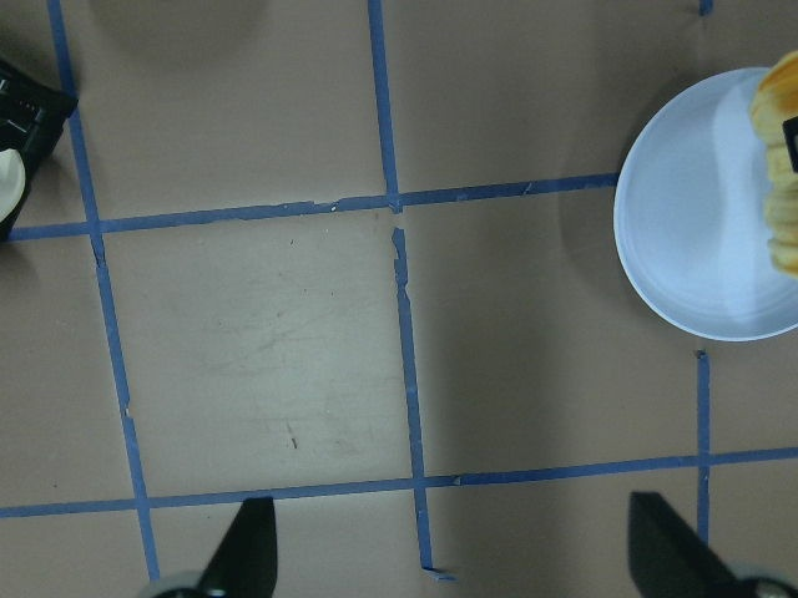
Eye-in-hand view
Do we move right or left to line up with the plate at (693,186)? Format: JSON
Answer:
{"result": "right"}
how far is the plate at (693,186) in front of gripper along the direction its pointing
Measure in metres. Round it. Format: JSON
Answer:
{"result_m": 0.30}
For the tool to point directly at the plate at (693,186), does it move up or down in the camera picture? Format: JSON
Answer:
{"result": "up"}
